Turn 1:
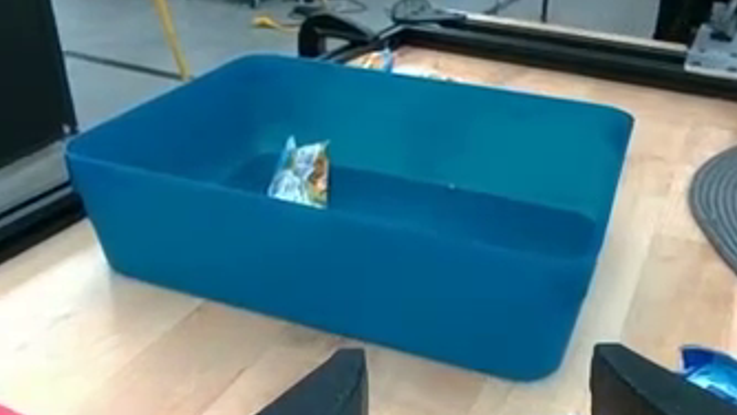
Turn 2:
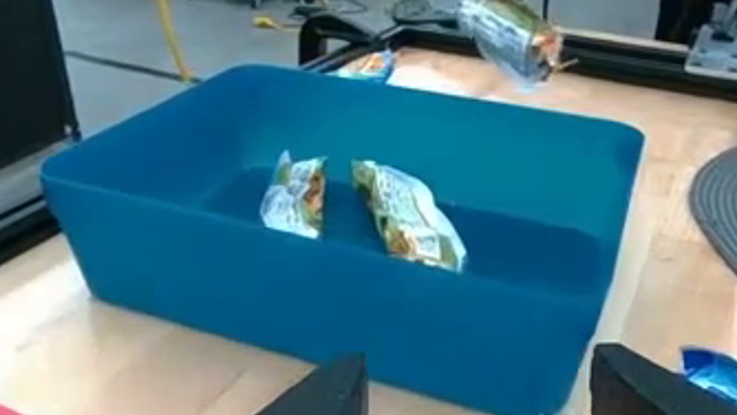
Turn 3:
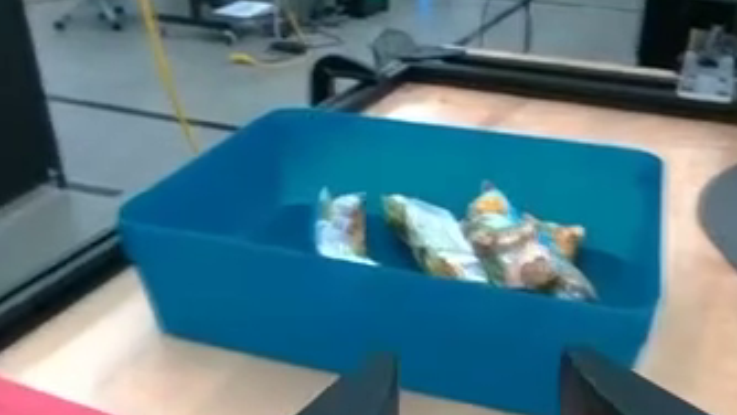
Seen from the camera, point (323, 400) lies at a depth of 0.085 metres.
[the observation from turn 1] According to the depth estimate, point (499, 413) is 0.283 metres from the camera.
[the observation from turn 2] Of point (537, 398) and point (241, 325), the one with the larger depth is point (241, 325).
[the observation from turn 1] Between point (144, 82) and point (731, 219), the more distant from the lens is point (144, 82).
